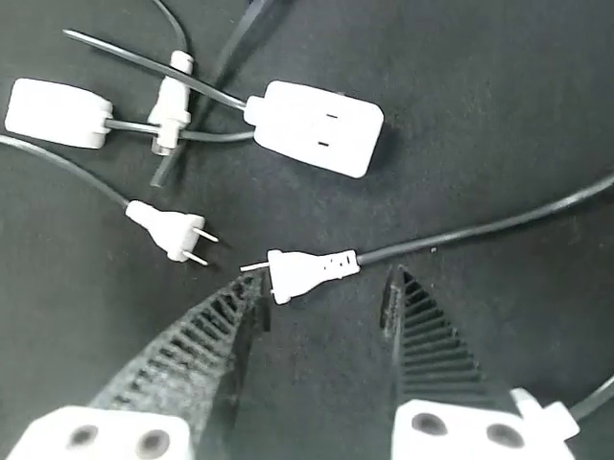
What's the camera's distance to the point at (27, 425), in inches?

Approximately 10.0 inches.

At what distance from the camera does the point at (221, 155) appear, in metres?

Approximately 0.220 metres.

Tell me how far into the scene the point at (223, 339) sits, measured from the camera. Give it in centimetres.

Approximately 9.9 centimetres.

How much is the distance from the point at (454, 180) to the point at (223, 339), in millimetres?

Approximately 126 millimetres.

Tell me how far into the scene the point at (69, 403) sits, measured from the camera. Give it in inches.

Approximately 9.6 inches.

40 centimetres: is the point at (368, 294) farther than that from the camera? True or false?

False.

